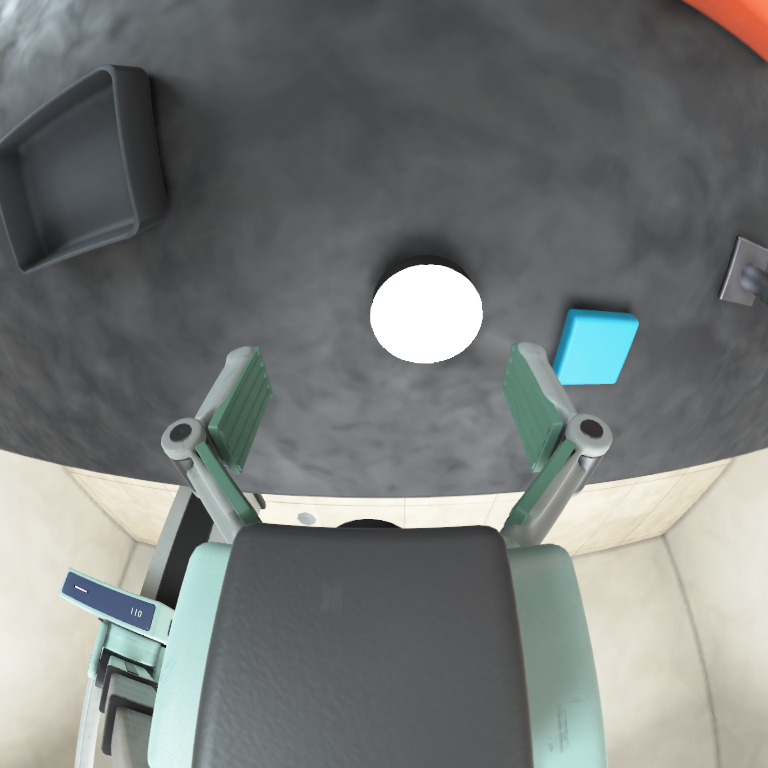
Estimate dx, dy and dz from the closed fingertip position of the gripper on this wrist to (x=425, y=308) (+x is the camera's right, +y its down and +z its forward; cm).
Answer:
(2.0, -3.0, 3.1)

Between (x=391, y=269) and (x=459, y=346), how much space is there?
0.177 feet

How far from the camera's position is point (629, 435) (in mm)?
251

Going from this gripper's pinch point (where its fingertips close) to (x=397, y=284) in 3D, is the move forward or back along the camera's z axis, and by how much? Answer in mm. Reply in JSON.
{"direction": "forward", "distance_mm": 23}

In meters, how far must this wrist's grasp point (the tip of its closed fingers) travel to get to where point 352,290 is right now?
0.062

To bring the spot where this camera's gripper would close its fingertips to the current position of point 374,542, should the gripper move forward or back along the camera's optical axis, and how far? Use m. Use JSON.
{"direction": "back", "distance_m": 0.102}

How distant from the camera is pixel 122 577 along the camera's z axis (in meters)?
2.052

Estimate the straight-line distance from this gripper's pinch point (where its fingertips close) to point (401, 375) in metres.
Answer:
0.078

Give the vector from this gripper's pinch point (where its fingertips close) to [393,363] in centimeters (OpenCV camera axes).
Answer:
(0.5, -0.6, 7.2)

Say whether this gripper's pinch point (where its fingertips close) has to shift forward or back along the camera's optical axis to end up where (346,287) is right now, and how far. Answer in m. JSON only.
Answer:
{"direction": "forward", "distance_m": 0.041}

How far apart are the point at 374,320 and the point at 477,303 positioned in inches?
2.05

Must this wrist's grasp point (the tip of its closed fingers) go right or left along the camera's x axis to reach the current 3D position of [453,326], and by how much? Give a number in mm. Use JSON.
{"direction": "right", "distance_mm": 35}

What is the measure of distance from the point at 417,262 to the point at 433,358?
0.054 m

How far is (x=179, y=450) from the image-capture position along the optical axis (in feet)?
0.288

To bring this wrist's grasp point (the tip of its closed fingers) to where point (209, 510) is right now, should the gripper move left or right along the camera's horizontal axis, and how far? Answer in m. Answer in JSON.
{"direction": "left", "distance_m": 0.048}

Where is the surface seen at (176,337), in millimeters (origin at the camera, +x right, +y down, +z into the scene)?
(-133, -30, 196)

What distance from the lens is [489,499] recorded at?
5.298ft

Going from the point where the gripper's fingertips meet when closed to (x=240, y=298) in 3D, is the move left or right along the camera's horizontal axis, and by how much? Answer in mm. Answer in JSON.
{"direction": "left", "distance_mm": 81}

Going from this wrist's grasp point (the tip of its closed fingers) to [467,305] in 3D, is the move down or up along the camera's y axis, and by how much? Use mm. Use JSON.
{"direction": "up", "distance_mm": 32}

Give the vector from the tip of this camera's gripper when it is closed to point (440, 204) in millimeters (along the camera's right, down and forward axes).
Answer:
(26, -78, 12)
